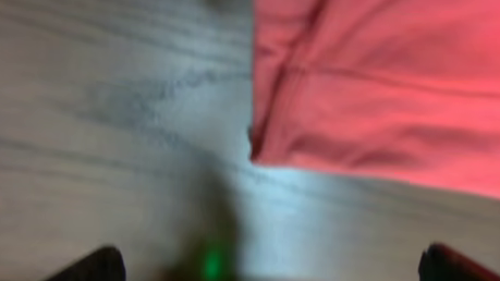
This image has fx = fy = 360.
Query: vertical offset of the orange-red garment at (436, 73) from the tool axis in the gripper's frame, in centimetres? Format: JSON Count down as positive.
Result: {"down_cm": -2.3}
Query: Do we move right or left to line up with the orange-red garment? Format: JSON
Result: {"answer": "right"}
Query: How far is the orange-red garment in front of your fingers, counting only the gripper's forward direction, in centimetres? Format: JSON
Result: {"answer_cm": 10.5}
